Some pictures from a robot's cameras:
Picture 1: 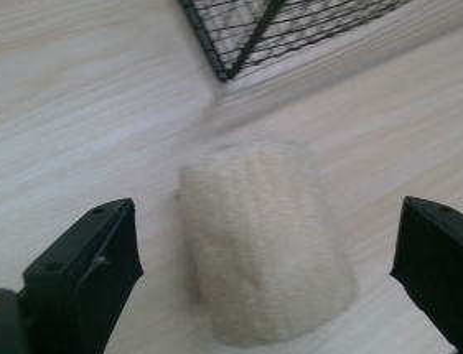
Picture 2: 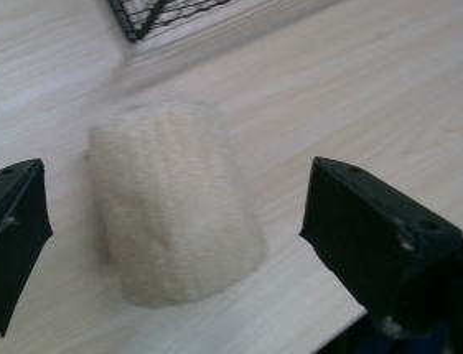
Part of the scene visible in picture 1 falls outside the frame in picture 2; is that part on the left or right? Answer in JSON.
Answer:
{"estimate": "left"}
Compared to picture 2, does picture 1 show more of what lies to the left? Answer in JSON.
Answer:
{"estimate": "yes"}
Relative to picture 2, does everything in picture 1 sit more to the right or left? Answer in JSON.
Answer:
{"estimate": "right"}
